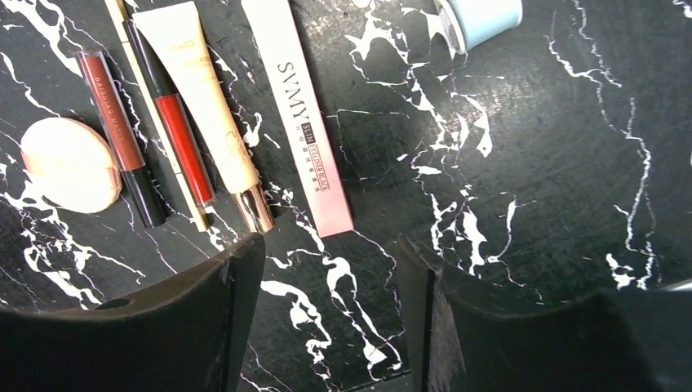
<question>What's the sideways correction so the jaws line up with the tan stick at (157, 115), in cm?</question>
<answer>Roughly 9.7 cm left for the tan stick at (157, 115).</answer>
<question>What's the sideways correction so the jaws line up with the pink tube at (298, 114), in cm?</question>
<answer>Roughly 1.6 cm left for the pink tube at (298, 114).</answer>
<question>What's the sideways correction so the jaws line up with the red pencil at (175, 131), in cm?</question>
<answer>Roughly 8.6 cm left for the red pencil at (175, 131).</answer>
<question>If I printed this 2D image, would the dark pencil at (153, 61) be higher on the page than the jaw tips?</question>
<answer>Yes.</answer>
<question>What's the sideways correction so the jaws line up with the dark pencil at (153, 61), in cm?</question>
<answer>Roughly 9.0 cm left for the dark pencil at (153, 61).</answer>
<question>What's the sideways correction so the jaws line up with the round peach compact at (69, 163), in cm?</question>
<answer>Roughly 15.5 cm left for the round peach compact at (69, 163).</answer>
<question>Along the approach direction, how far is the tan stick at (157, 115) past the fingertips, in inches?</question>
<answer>3.2 in along the approach axis.</answer>
